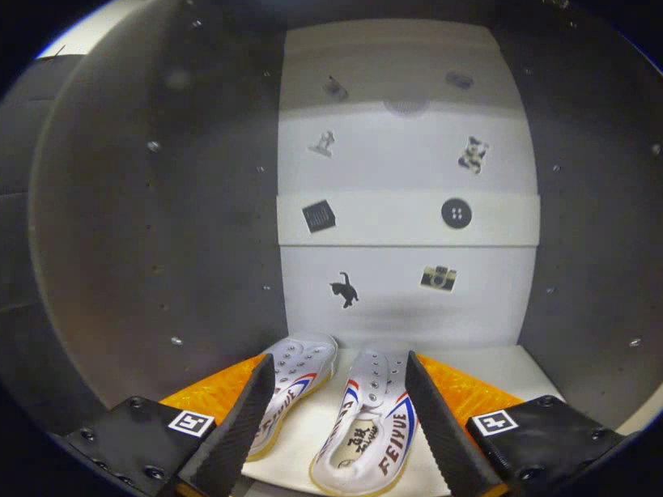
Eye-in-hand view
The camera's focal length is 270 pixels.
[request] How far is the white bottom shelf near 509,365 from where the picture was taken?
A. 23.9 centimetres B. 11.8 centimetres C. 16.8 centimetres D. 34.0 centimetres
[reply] A
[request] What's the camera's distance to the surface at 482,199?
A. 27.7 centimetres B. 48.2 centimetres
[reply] A
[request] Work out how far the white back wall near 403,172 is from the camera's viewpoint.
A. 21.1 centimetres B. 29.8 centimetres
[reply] B
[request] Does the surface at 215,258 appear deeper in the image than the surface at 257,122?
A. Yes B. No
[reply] B
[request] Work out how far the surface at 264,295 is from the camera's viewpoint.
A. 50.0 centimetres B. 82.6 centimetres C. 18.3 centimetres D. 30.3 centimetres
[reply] D
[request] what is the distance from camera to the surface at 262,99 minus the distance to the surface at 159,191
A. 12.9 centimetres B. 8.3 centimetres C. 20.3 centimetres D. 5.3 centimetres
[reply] A
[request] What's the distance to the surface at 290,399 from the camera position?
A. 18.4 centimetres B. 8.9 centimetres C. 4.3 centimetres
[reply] A
